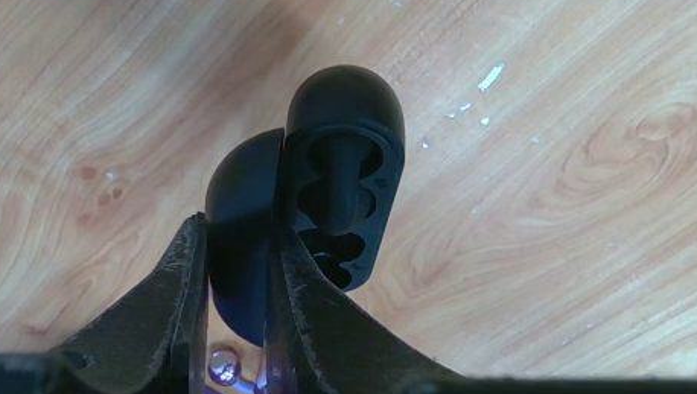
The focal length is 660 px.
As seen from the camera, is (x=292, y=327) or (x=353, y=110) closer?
(x=292, y=327)

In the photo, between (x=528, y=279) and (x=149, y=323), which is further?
(x=528, y=279)

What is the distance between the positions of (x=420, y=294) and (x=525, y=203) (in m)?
0.047

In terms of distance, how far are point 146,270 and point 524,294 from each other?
0.127 meters

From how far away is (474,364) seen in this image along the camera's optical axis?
0.248m

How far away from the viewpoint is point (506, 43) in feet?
0.602

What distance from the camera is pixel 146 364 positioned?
7.1 cm

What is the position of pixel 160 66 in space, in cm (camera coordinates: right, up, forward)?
(-5.4, 3.8, 18.3)

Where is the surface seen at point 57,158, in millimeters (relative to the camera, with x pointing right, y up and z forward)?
(-93, 12, 199)

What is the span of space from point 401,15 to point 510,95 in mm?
39

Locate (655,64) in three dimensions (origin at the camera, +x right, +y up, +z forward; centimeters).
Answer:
(8.1, 3.6, 18.8)

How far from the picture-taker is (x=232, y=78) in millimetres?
186

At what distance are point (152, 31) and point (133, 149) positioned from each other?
40 millimetres

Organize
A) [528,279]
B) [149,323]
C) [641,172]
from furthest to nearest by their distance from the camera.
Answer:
[528,279], [641,172], [149,323]

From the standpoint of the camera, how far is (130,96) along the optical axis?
18.8cm

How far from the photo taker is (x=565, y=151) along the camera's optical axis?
202 millimetres

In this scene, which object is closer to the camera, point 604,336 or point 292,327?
point 292,327

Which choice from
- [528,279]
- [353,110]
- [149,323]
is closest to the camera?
[149,323]

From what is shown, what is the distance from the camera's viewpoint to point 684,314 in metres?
0.236

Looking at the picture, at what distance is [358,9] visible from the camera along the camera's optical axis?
177mm

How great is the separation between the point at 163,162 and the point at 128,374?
0.142 m

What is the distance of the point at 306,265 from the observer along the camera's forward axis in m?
0.114

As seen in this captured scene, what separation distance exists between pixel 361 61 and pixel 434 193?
1.94 inches
